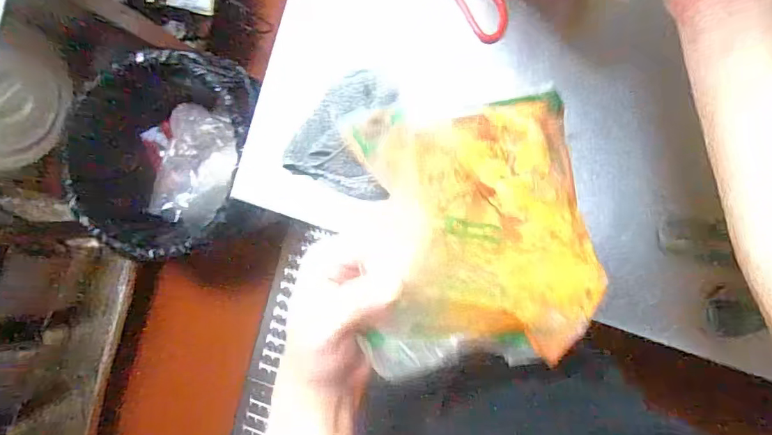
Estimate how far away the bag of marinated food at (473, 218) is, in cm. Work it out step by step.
Opposite edges: (485, 103), (511, 366)
Real size ~ 19.4 cm
Apparent size = sqrt((511 - 485)**2 + (366 - 103)**2) = 264 px
Focal length ~ 480 px
Distance from the camera = focal length * real size / apparent size = 480 * 19.4 / 264 = 35.3 cm
